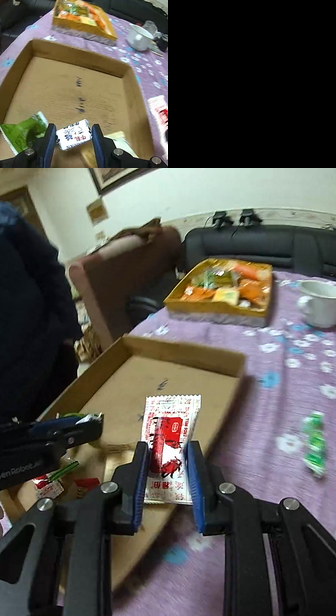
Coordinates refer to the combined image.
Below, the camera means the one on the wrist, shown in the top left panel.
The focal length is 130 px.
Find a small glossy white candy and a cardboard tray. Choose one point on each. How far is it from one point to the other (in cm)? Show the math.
Small glossy white candy: pixel (73, 138), depth: about 11.4 cm
Cardboard tray: pixel (130, 78), depth: about 23.5 cm
Difference in the image plane: about 13.1 cm
Depth difference = 23.5 - 11.4 = 12.1 cm
Distance = sqrt(difference in the image plane^2 + depth difference^2) = sqrt(13.1^2 + 12.1^2) = 17.8 cm
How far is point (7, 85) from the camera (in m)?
0.157
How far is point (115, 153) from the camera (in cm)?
7.5
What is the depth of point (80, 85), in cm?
21.9
